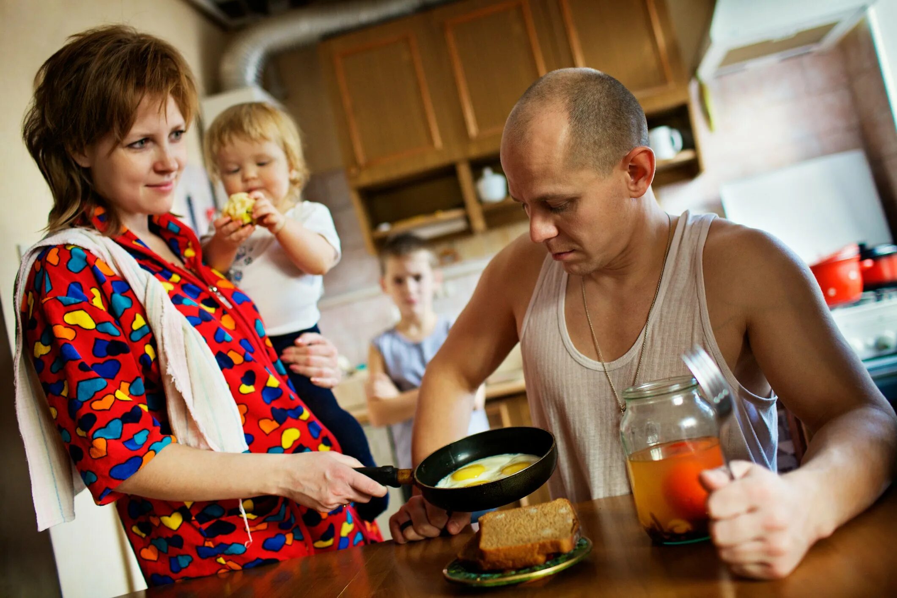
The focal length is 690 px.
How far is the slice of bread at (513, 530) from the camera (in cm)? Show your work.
Endpoints: (461, 554), (579, 530)
Physical span ≈ 14.7 cm
Apparent span = √((579 - 461)² + (554 - 530)²) = 120 px
Depth = focal length × physical span / apparent span = 690 × 14.7 / 120 = 84.5 cm
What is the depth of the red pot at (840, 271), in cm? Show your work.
Endpoints: (832, 253), (854, 301)
Physical span ≈ 22.3 cm
Apparent span = √((854 - 832)² + (301 - 253)²) = 53 px
Depth = focal length × physical span / apparent span = 690 × 22.3 / 53 = 290.3 cm
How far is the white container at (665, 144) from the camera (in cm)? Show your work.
Endpoints: (649, 142), (682, 142)
Physical span ≈ 17.4 cm
Apparent span = 682 - 649 = 33 px
Depth = focal length × physical span / apparent span = 690 × 17.4 / 33 = 363.8 cm
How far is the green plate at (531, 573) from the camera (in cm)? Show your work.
Endpoints: (444, 575), (591, 549)
Physical span ≈ 17.4 cm
Apparent span = √((591 - 444)² + (575 - 549)²) = 149 px
Depth = focal length × physical span / apparent span = 690 × 17.4 / 149 = 80.6 cm
